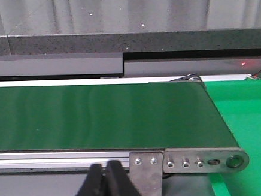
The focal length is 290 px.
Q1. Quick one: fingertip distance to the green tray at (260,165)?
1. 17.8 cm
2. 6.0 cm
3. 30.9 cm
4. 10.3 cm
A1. 3. 30.9 cm

